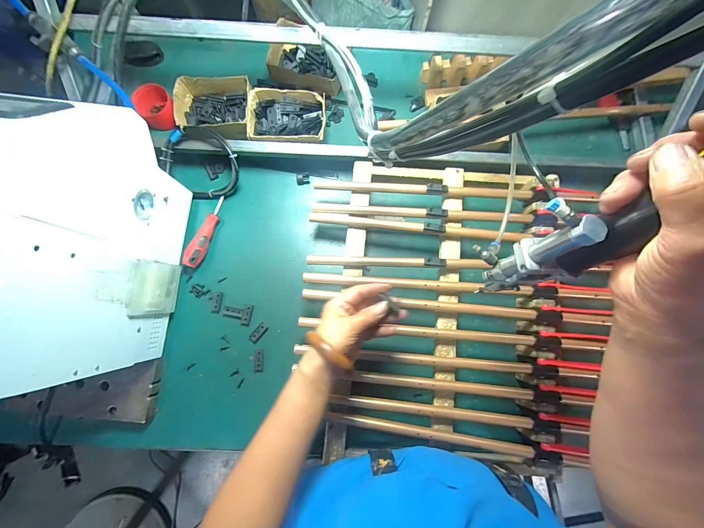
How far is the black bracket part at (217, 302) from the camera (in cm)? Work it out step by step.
Edge pixels: (218, 291), (215, 313)
Real size parallel to the image plane: about 4.0 cm
Size in the image = sqrt((218 - 215)^2 + (313 - 291)^2) = 22 px
Focal length: about 300 px
Depth = focal length * real size / size in the image = 300 * 4.0 / 22 = 54.5 cm
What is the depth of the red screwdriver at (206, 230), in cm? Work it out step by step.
Edge pixels: (221, 196), (190, 268)
Real size parallel to the image plane: about 14.2 cm
Size in the image = sqrt((221 - 190)^2 + (268 - 196)^2) = 78 px
Depth = focal length * real size / size in the image = 300 * 14.2 / 78 = 54.6 cm
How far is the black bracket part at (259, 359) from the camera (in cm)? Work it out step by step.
Edge pixels: (259, 349), (259, 372)
Real size parallel to the image plane: about 4.1 cm
Size in the image = 372 - 349 = 23 px
Depth = focal length * real size / size in the image = 300 * 4.1 / 23 = 53.5 cm
